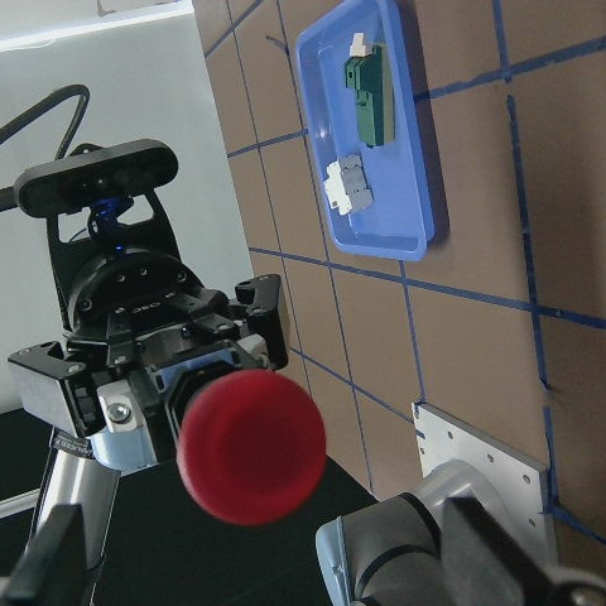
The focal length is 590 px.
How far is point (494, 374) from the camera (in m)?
0.70
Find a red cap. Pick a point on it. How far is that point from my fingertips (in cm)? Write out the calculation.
Where the fingertips would meet: pixel (260, 514), depth ≈ 16.0 cm
Red cap: pixel (254, 448), depth ≈ 14.2 cm
Ahead = object depth - fingertip depth = 14.2 - 16.0 = -1.8 cm
Right of the fingertips ≈ -0.3 cm
Down from the fingertips ≈ -2.2 cm
Distance = √(ahead² + right² + down²) = √((-1.8)² + (-0.3)² + (-2.2)²) = 2.9 cm
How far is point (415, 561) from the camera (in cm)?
65.4
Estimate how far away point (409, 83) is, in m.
0.68
